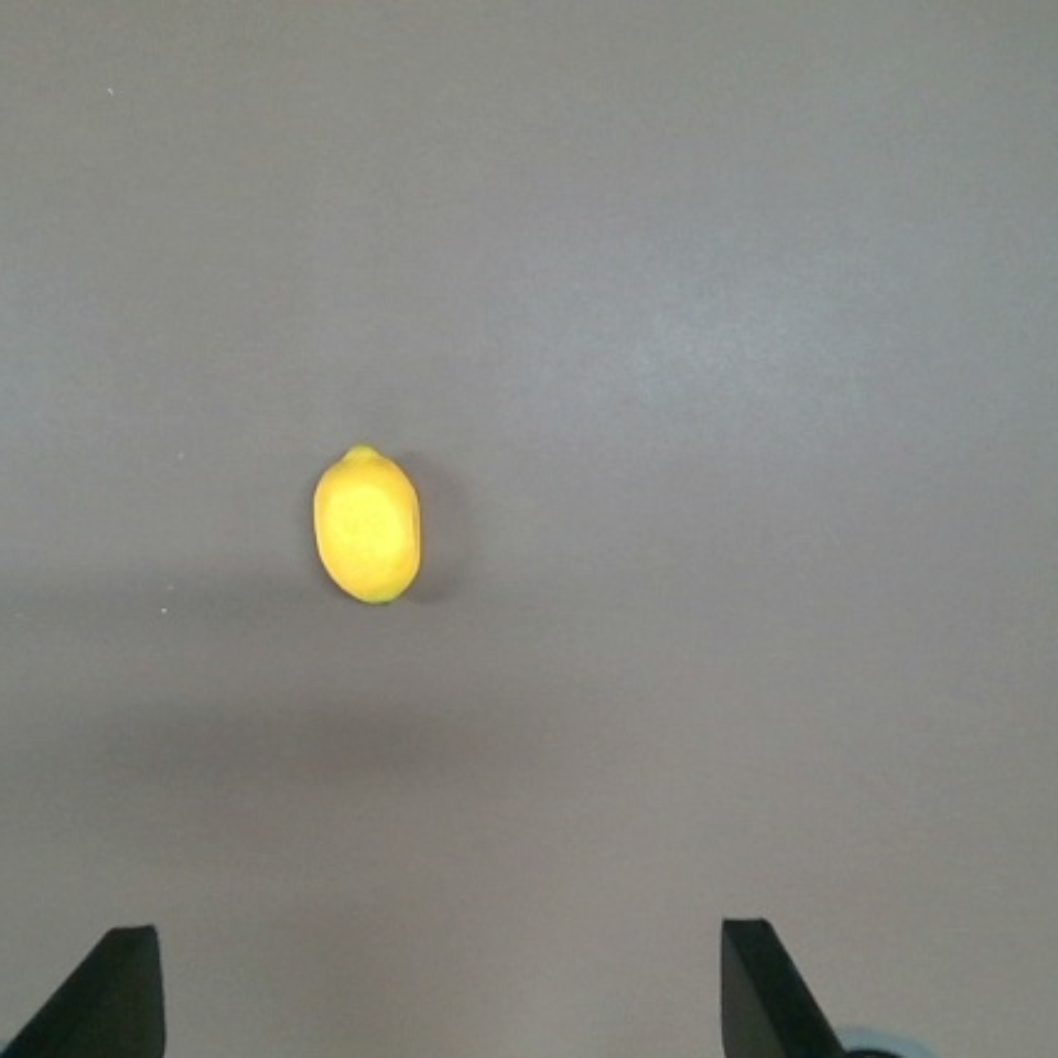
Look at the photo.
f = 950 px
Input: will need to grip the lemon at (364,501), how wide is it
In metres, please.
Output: 0.058 metres
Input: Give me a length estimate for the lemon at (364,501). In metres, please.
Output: 0.089 metres
